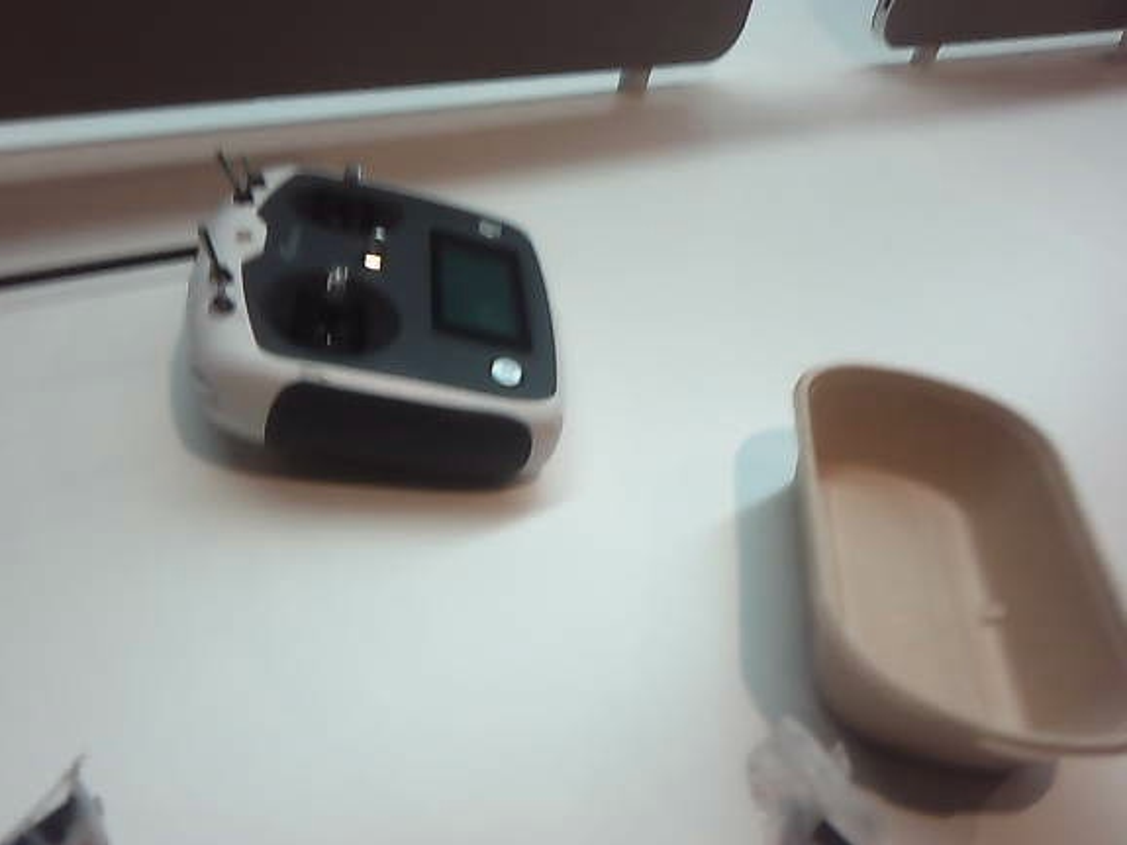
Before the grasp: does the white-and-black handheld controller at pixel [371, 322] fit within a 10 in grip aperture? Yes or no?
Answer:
Yes.
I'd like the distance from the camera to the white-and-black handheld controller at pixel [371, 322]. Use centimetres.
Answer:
34.9 cm.
